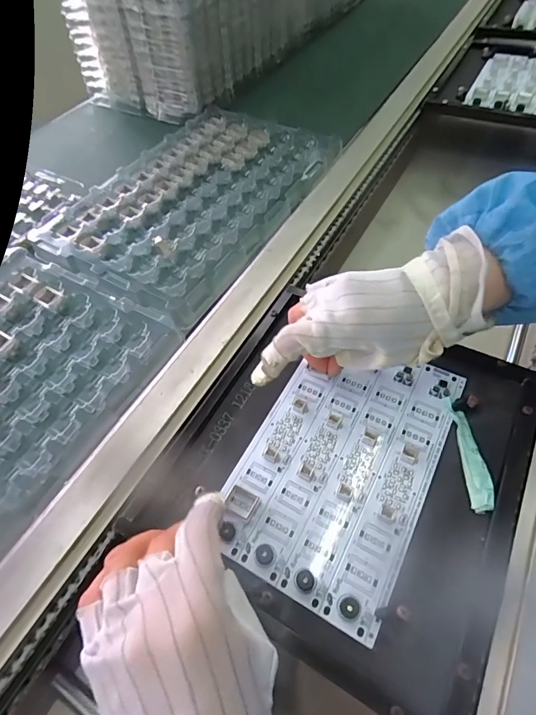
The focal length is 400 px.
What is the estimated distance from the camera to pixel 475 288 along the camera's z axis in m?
0.25

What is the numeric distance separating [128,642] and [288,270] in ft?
1.10

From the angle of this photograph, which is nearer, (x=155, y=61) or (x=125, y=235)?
(x=125, y=235)

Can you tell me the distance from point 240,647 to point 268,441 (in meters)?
0.15

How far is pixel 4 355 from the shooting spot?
357mm

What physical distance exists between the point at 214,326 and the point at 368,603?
24.9cm

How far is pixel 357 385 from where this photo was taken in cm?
34.0

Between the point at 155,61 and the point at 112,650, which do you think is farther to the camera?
the point at 155,61

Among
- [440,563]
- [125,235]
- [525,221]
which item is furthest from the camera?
[125,235]

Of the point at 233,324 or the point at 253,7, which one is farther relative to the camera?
the point at 253,7

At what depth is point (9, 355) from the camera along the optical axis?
1.184 ft

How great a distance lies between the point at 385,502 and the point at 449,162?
0.70m

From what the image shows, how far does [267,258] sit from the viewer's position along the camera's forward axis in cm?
42.8

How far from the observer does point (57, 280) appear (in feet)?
1.28

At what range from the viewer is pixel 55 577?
26.8 centimetres

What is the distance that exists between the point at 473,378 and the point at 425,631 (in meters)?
0.19

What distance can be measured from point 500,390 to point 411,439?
0.09 metres

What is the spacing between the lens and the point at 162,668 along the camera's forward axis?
0.554 ft

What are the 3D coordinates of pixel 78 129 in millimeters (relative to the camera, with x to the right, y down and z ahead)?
(-287, -346, 615)

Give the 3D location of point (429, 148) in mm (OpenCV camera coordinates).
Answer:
(285, -370, 717)

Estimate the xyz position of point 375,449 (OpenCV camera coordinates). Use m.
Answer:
(0.081, 0.070, 0.307)

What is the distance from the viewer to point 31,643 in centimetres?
25.6

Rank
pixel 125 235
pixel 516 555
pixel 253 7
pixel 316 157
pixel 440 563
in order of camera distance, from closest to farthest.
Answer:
pixel 516 555, pixel 440 563, pixel 125 235, pixel 316 157, pixel 253 7
